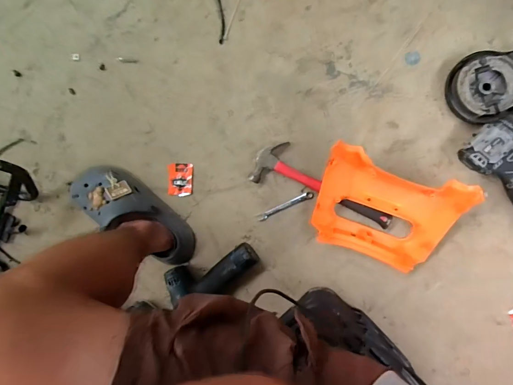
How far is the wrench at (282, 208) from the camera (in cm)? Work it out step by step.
Opposite edges: (257, 219), (313, 193)
Physical size across the view ≈ 12.2 cm
Size in pixels = √((313 - 257)² + (219 - 193)²) = 62 px
Focal length ≈ 330 px
Distance from the camera = focal length × physical size / size in pixels = 330 × 12.2 / 62 = 64.9 cm
